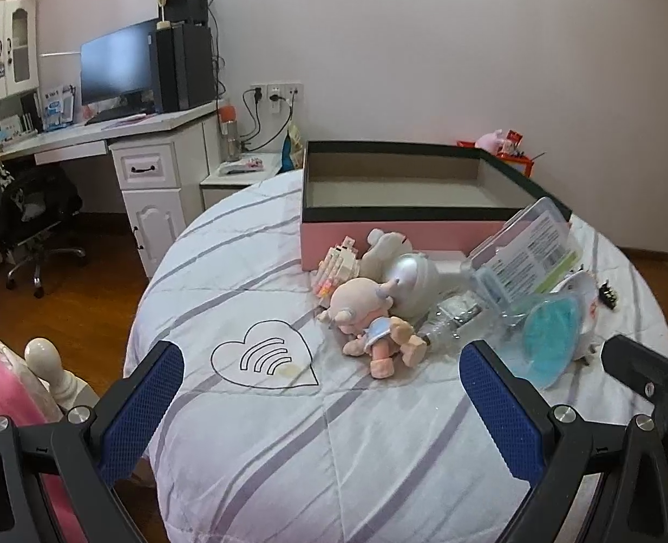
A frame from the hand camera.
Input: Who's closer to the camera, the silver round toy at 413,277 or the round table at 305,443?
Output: The round table
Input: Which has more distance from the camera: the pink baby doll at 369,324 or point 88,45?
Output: Point 88,45
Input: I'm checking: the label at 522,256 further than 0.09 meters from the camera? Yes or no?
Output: Yes
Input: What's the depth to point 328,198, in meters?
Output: 0.413 meters
